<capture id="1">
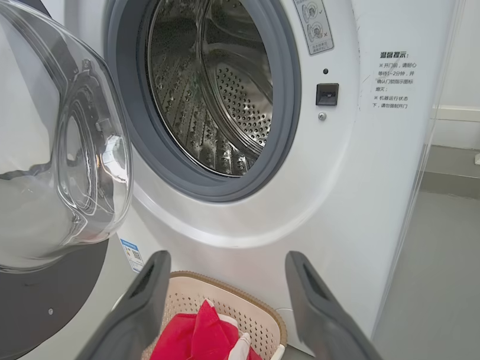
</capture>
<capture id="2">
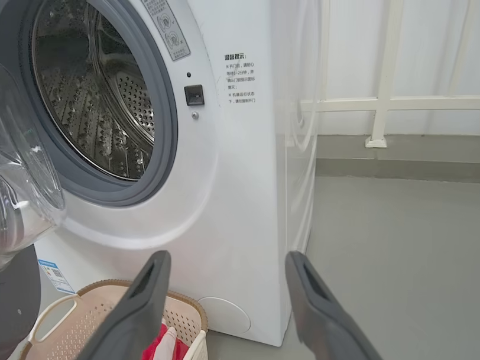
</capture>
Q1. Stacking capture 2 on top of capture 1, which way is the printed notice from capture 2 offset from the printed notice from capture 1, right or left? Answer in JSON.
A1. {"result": "left"}

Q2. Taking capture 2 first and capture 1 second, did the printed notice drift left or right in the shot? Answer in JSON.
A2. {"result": "right"}

